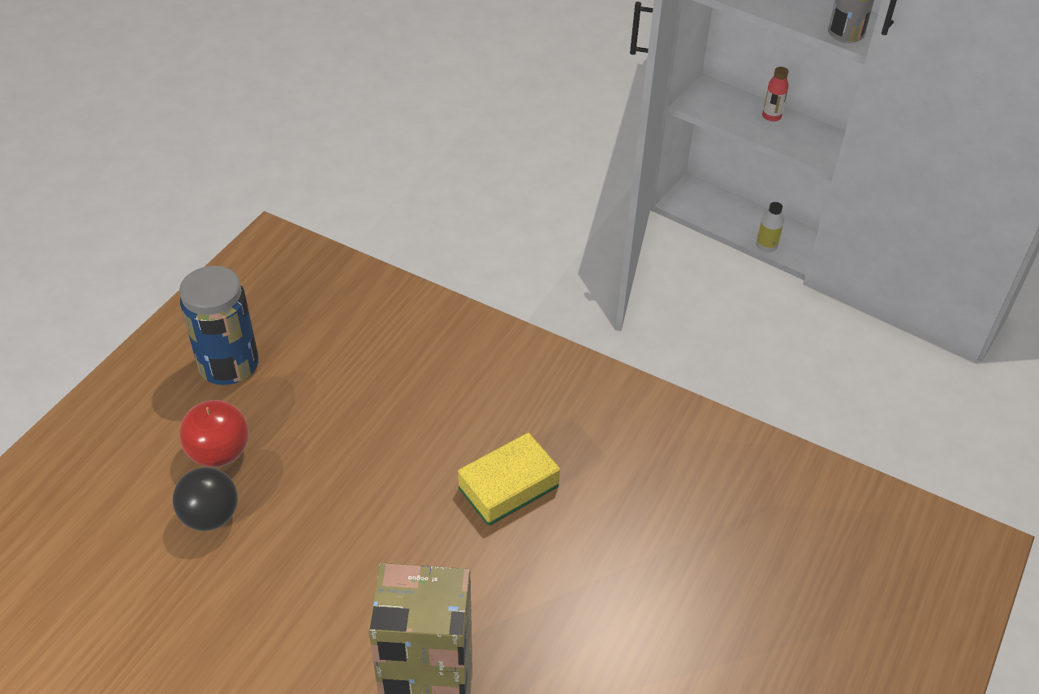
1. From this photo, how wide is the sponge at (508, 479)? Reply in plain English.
About 0.07 meters across.
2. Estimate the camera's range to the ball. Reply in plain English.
Approximately 1.22 meters.
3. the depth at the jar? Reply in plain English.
Depth: 1.32 meters.
